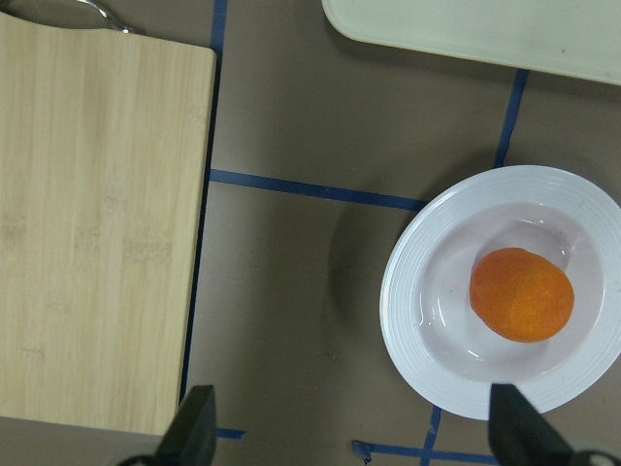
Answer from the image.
Report the horizontal and vertical correction that brings the gripper in line with the plate at (x=544, y=211).
Answer: Approximately 17.3 cm to the right and 5.3 cm up.
How far is the plate at (x=544, y=211) from me, looking through this camera?
Answer: Looks like 36.3 cm.
